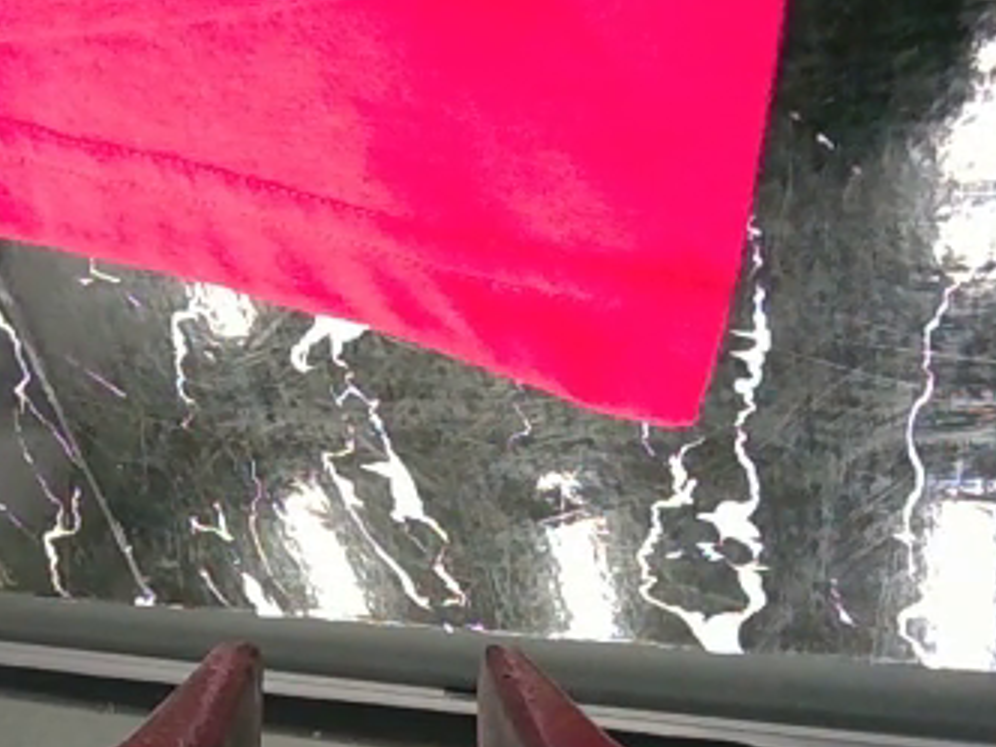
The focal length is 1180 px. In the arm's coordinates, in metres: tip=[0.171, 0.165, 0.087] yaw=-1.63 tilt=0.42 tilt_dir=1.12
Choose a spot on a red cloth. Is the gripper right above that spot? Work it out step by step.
Red cloth: at (406, 61)
Going straight down, the gripper lands at: (530, 384)
Offset right in the picture ≈ -0.025 m
Offset up in the picture ≈ 0.050 m
Picture right, in the arm's axes = (cos(yaw), sin(yaw)) = (cos(-1.63), sin(-1.63)) = (-0.059, -0.998)
Picture up, in the arm's axes = (-sin(yaw), cos(yaw)) = (0.998, -0.059)
Move = offset right × picture right + offset up × picture up = -0.025 × (-0.059, -0.998) + 0.050 × (0.998, -0.059) = (0.051, 0.022) m
Target = tip + move = (0.171, 0.165) + (0.051, 0.022) = (0.222, 0.187) m
Length of the move = √(0.051² + 0.022²) = 0.056 m
Lined up (within 0.02 m)? 0.056 ≥ 0.02, so no
